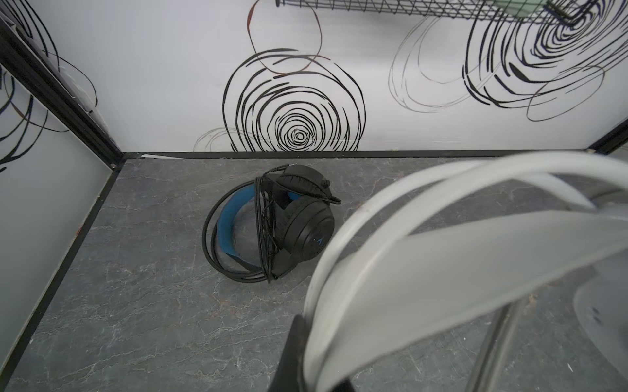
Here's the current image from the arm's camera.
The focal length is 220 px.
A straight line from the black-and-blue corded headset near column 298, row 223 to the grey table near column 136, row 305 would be 28 cm long.
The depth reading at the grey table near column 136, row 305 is 34 cm.
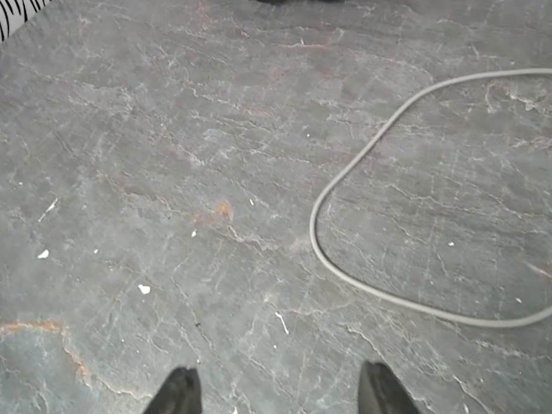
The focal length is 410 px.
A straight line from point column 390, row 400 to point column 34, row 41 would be 63 cm long.
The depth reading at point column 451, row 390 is 24 cm.
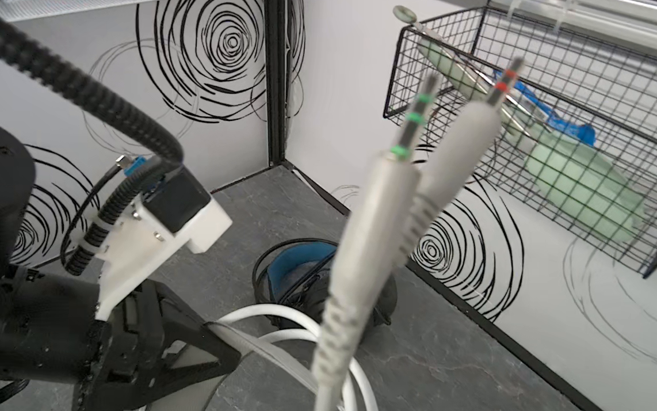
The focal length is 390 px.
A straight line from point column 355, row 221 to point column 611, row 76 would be 44 cm long.
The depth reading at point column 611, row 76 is 40 cm.
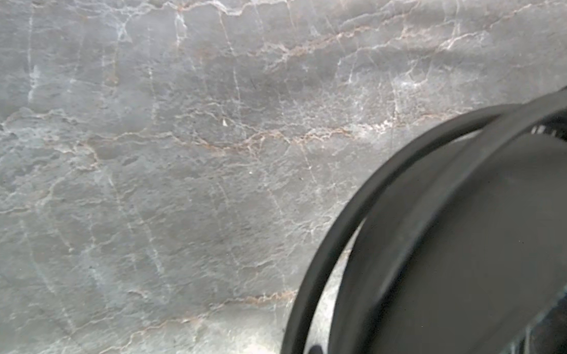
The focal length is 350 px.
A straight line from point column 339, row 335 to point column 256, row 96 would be 10 cm long.
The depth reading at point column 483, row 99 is 16 cm.
